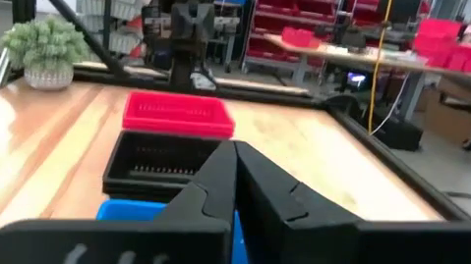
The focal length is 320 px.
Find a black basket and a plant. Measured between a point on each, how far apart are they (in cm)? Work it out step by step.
Black basket: at (155, 161), depth ~ 39.7 cm
Plant: at (44, 43), depth ~ 58.7 cm
Gap across the image ~ 29.6 cm
Depth gap = 58.7 - 39.7 = 19.0 cm
Straight-line distance = sqrt(gap across the image**2 + depth gap**2) = sqrt(29.6**2 + 19.0**2) = 35.2 cm
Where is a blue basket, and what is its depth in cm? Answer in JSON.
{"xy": [118, 210], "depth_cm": 25.2}
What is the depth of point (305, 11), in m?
4.486
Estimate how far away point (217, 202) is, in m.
0.065
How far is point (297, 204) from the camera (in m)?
0.064
